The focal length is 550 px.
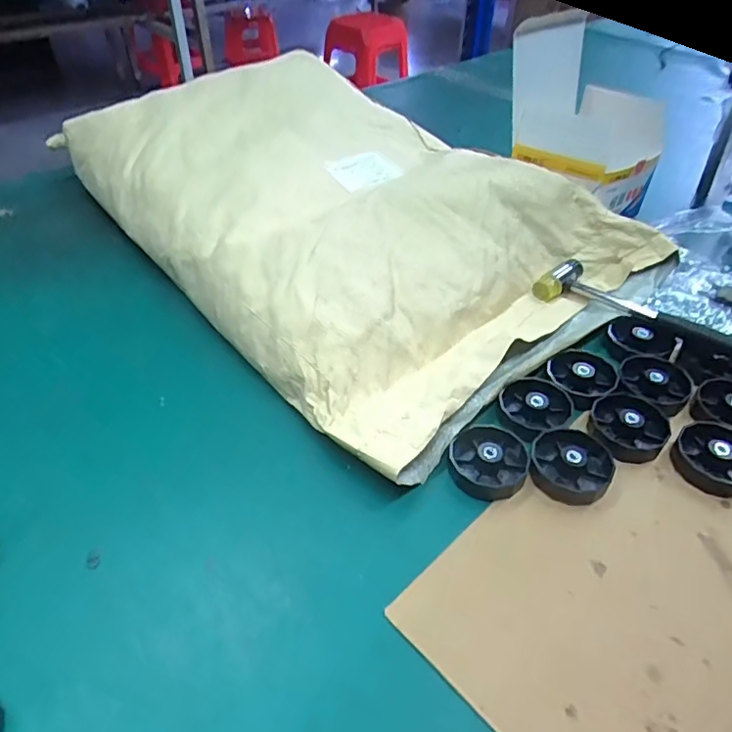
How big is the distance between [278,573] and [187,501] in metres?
0.110

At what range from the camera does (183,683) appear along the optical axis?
1.185 ft

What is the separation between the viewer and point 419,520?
1.480 feet

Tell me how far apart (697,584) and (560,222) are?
450mm

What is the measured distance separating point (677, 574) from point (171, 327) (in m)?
0.526

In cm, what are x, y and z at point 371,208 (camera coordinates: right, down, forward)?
(0.6, -17.4, 61.0)

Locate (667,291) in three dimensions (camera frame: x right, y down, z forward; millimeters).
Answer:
(353, -88, 643)

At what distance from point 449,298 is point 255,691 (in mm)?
408

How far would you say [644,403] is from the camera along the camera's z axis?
522 millimetres

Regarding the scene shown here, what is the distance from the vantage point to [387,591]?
16.18 inches

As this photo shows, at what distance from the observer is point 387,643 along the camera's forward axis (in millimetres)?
380

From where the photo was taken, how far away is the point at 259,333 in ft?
1.775

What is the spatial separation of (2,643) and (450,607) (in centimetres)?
31.1

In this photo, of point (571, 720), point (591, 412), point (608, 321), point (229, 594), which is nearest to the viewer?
point (571, 720)

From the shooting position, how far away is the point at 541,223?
0.689m

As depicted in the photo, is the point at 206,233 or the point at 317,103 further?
the point at 317,103

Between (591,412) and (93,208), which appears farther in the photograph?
(93,208)

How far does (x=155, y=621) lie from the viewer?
1.288 ft

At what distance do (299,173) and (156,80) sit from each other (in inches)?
90.03

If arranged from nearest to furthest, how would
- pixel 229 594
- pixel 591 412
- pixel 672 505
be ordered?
pixel 229 594 → pixel 672 505 → pixel 591 412

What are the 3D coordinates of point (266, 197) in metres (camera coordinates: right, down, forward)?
(-0.113, -0.193, 0.630)

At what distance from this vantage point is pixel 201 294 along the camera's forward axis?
23.22 inches
